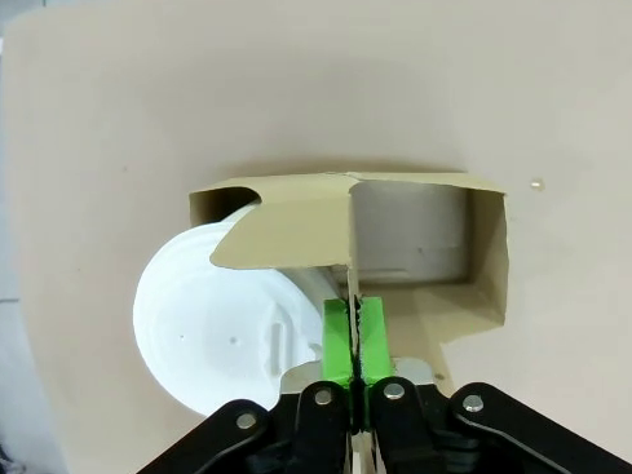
Operator: How far is point 78,394 from where the picture was taken?
A. 39.6 centimeters
B. 82.3 centimeters
Robot: A. 39.6 centimeters
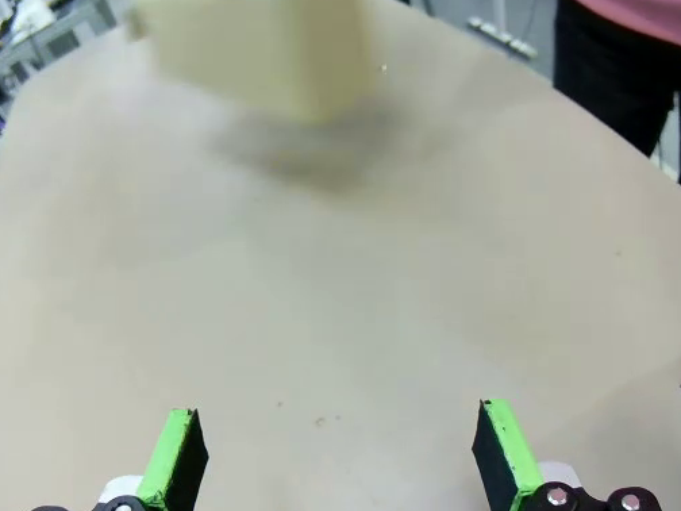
Operator: How far is point 311,487 from where the picture was taken?
A. 104.5 centimeters
B. 48.7 centimeters
C. 22.7 centimeters
Robot: C. 22.7 centimeters
